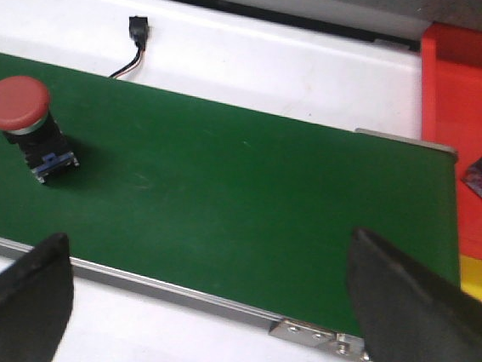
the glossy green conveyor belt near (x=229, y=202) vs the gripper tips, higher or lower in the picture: higher
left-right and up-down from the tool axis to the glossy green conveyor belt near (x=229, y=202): right: 12 mm, down: 70 mm
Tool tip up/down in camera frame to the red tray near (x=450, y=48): up
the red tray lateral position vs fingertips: right: 249 mm
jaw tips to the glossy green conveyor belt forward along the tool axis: 168 mm
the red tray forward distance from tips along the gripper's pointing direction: 353 mm
